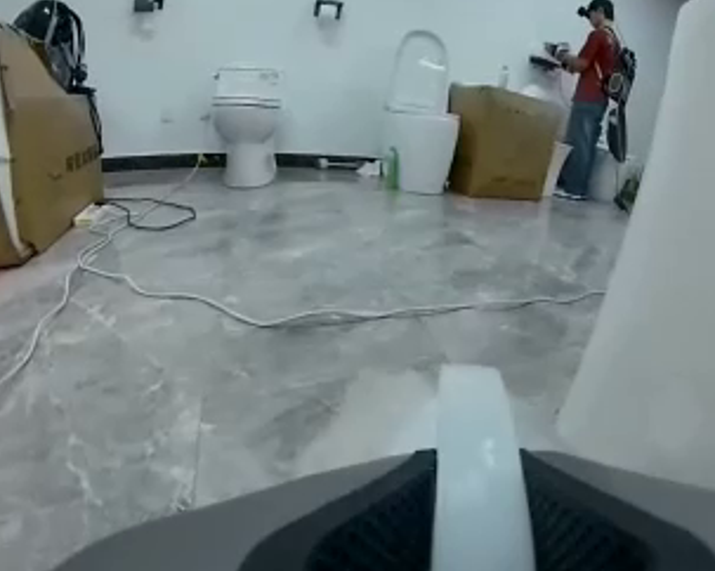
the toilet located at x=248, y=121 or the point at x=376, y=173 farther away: point at x=376, y=173
